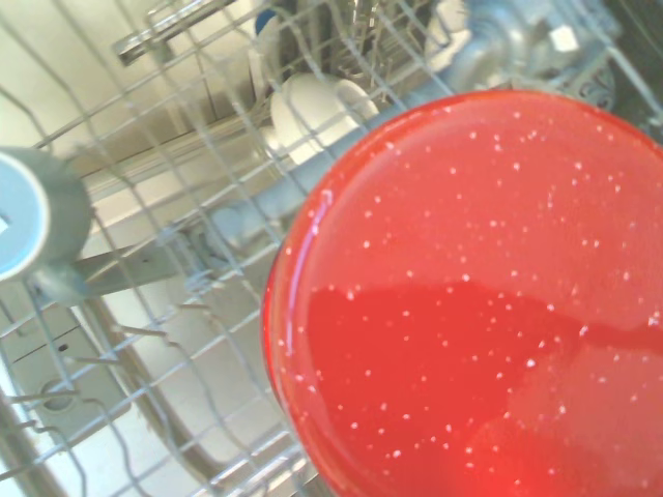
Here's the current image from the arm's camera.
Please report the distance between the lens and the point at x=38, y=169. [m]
Around 0.358 m.
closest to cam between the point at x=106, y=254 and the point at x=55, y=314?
The point at x=106, y=254.
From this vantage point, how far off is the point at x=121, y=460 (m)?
Around 0.629 m.
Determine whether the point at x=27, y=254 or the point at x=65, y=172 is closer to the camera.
The point at x=27, y=254.
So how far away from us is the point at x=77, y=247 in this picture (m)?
Around 0.413 m.
